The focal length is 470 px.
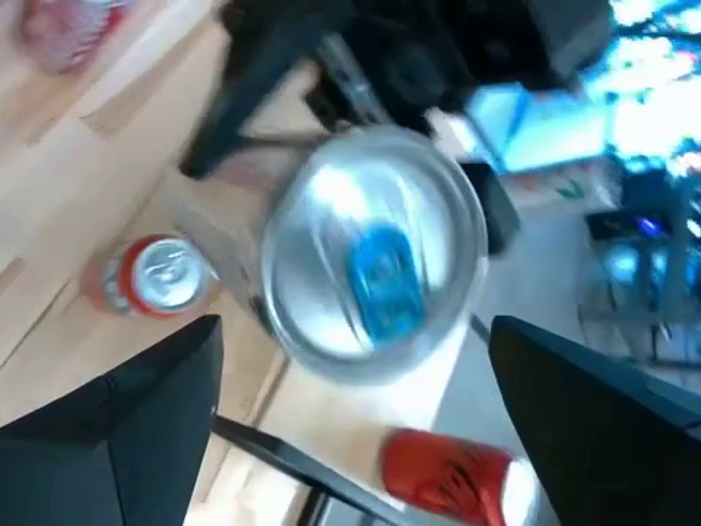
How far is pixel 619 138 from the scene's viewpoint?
3880mm

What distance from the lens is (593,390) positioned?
7.5 cm

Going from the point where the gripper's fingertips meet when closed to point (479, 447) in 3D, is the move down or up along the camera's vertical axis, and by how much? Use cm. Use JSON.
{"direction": "down", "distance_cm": 13.2}

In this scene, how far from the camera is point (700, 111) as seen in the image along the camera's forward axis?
3.637 metres

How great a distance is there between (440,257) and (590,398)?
0.042 m

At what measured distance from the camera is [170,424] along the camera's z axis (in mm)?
75

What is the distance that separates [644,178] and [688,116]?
94.8cm

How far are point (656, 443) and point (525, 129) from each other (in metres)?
3.074

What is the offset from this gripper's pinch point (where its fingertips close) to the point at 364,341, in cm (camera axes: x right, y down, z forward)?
(-0.2, -0.1, -0.9)

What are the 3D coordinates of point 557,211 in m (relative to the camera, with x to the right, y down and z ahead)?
(0.215, -0.054, 0.505)

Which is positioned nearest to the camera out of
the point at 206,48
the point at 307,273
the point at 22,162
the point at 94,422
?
the point at 94,422

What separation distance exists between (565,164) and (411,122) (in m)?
0.352

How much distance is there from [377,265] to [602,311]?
357.9cm

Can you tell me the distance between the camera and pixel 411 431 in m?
0.444

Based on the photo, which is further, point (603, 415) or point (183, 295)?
point (183, 295)

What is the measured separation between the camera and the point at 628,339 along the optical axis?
3357 millimetres

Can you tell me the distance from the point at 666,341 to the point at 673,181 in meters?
1.084

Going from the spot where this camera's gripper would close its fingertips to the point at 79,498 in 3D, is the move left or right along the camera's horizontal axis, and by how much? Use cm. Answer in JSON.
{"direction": "left", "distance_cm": 3.5}

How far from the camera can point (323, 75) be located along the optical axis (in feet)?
0.643

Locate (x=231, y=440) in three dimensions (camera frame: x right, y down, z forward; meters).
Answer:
(-0.126, 0.187, 0.497)

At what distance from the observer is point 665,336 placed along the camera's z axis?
3317mm

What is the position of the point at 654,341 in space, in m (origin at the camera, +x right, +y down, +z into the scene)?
(2.070, 0.531, 3.330)

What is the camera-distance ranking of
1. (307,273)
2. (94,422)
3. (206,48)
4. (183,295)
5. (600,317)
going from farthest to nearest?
(600,317) → (206,48) → (183,295) → (307,273) → (94,422)

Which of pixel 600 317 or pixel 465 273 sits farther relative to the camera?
pixel 600 317

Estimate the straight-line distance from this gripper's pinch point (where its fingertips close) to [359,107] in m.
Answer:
0.122

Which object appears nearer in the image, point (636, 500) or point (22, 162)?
point (636, 500)

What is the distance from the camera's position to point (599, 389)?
74 mm
